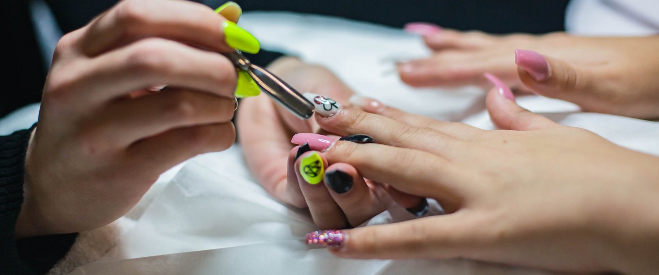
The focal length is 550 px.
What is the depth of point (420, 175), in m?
0.283
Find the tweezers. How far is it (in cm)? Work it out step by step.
Position in the image: (274, 86)
Opposite edges: (227, 53), (312, 115)
Apparent size = sqrt((312 - 227)^2 + (115 - 53)^2) = 105 px
Physical size ≈ 5.4 cm
Distance from the camera = focal length * physical size / apparent size = 550 * 5.4 / 105 = 28.3 cm
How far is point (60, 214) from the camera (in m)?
0.310
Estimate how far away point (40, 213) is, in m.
0.314
